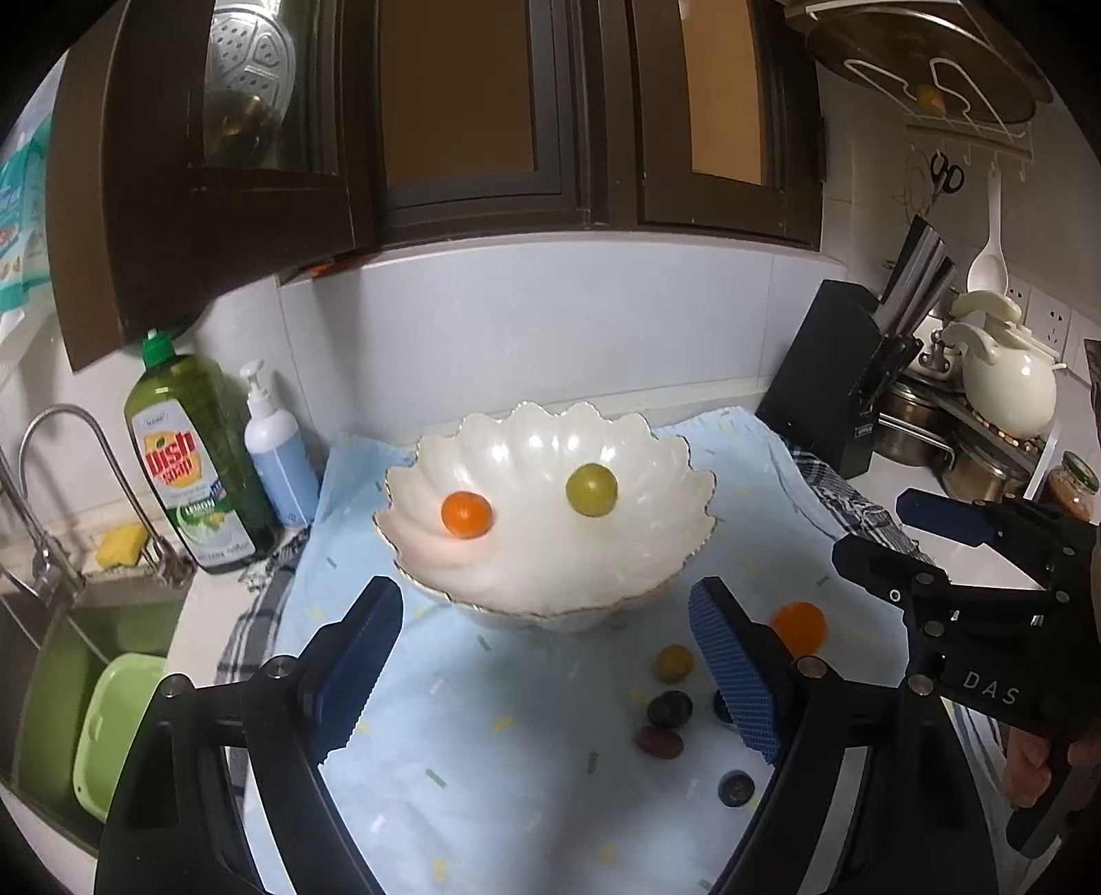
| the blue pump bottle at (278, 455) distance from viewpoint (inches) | 13.6 |
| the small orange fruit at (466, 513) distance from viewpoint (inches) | 14.2 |
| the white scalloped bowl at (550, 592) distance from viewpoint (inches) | 12.8 |
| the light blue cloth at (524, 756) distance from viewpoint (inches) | 8.6 |
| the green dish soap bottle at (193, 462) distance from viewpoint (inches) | 11.0 |
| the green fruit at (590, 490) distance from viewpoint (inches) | 14.8 |
